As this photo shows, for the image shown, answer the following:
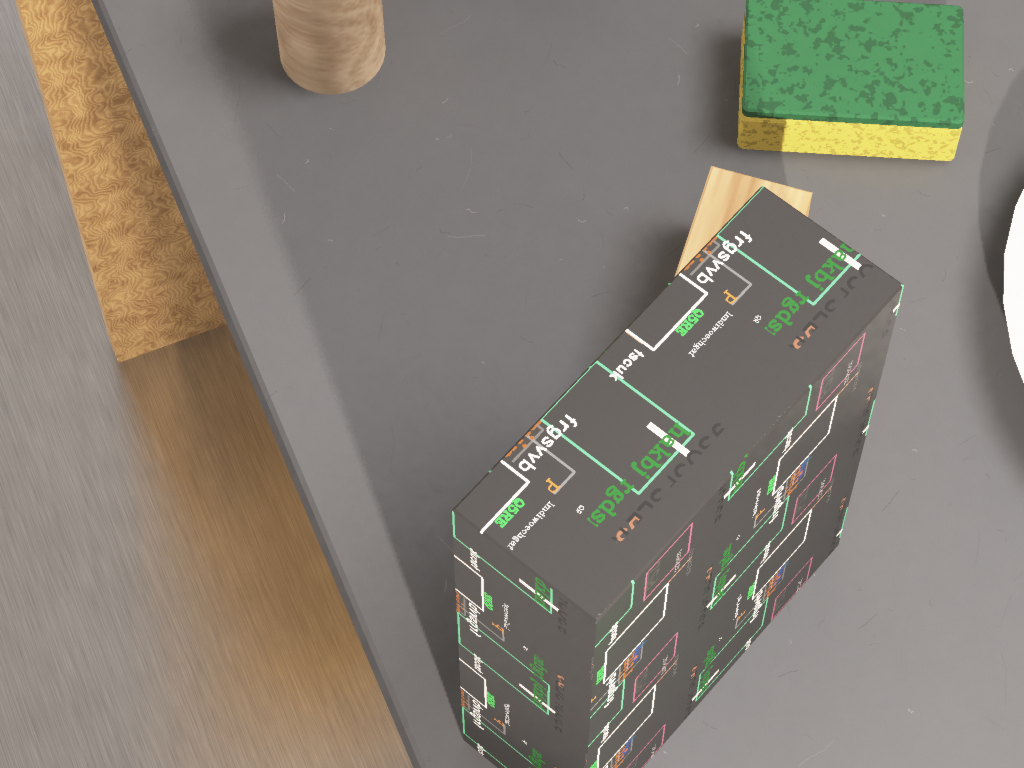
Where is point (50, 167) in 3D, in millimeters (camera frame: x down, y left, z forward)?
(-163, 347, 2045)

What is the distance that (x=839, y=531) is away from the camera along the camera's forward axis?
105.0 centimetres

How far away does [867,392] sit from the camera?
93.8 cm

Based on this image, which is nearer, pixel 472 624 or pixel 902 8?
pixel 472 624

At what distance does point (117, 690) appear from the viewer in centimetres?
185.1

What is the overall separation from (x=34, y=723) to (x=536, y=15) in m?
0.833

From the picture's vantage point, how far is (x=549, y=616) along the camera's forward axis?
0.855 m

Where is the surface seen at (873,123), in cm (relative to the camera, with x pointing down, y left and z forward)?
(-10.8, -14.9, 112.5)

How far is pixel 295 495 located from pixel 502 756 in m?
0.925

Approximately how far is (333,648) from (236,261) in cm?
77.4

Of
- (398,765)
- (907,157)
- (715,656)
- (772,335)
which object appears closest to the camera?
(772,335)

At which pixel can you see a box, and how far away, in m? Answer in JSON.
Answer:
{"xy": [670, 497], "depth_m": 0.848}

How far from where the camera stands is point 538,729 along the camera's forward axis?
95.1cm

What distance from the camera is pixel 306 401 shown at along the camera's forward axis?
1096mm

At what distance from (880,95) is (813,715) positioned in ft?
0.869

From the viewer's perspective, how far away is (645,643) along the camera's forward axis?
899mm

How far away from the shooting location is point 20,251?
6.599 ft

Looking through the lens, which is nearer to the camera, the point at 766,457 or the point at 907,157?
the point at 766,457
